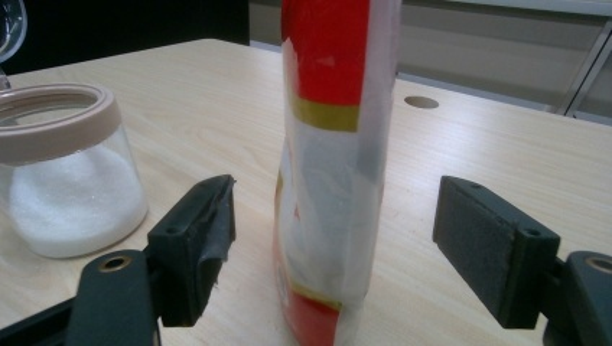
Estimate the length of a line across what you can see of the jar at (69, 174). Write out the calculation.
Physical size ≈ 11.1 cm
Opposite edges: (58, 85), (79, 254)
Size in pixels = √((79 − 58)² + (254 − 85)²) = 170 px
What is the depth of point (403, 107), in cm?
41.3
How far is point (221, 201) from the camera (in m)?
0.09
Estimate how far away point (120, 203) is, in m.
0.21
